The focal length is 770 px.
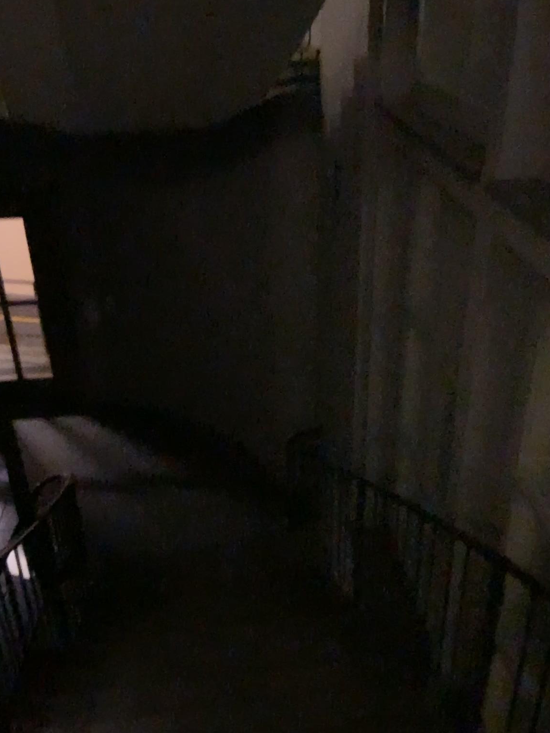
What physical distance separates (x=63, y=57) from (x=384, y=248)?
1.96m

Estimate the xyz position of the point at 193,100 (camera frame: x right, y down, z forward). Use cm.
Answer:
(-44, -144, 424)

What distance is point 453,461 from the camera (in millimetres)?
3822

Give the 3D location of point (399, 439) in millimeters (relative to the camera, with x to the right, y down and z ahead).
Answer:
(734, 431, 4522)

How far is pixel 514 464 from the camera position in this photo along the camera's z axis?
3087 millimetres

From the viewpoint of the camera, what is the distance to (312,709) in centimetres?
317

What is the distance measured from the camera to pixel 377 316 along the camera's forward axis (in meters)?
4.65

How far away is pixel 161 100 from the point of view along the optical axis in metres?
4.19

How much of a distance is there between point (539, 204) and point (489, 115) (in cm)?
51

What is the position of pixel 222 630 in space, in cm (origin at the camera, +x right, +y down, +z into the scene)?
(-28, 143, 415)

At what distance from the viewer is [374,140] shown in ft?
13.9

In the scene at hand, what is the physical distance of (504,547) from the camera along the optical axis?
10.4ft

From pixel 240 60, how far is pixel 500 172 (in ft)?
5.60

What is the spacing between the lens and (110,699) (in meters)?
3.41

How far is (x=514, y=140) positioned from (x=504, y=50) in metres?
0.29

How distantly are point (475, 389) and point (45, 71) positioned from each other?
8.04ft

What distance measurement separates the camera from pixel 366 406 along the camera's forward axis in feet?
16.1

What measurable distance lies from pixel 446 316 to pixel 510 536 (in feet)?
3.96
